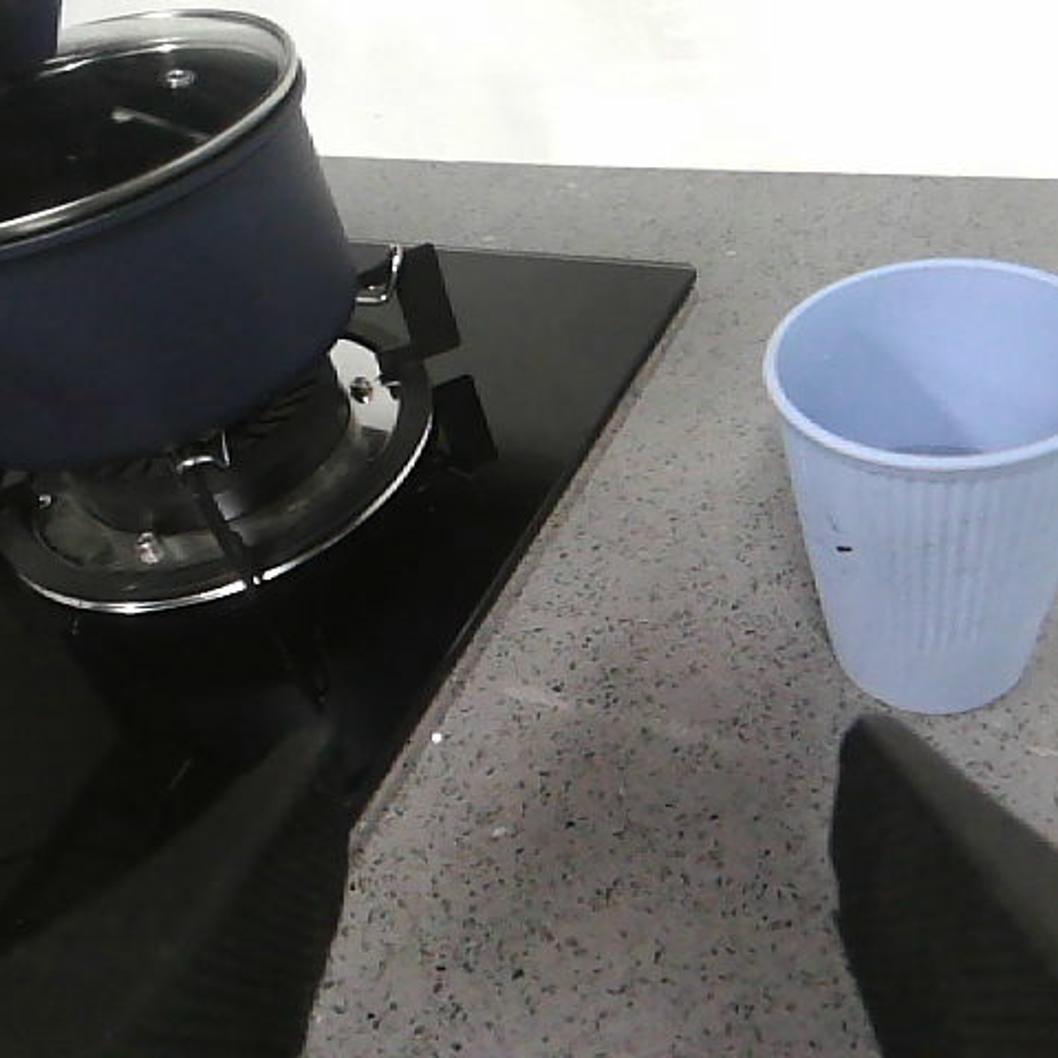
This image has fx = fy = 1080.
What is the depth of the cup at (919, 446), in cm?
29.9
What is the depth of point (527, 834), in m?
0.304
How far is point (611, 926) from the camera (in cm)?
28.0
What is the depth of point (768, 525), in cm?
37.8
